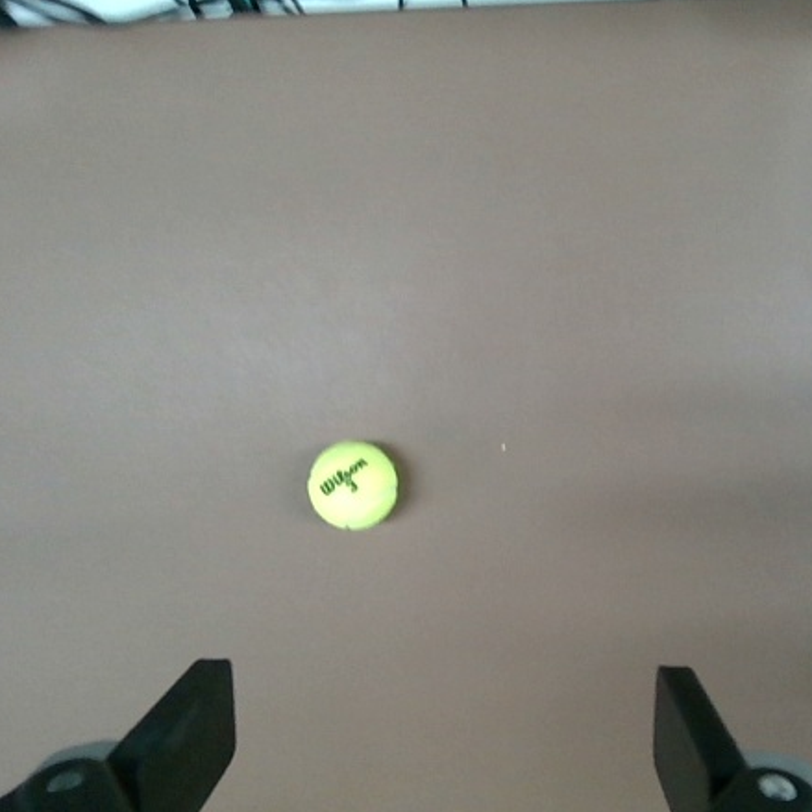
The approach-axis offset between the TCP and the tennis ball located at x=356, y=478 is 380 mm.
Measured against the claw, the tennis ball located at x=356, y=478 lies left.
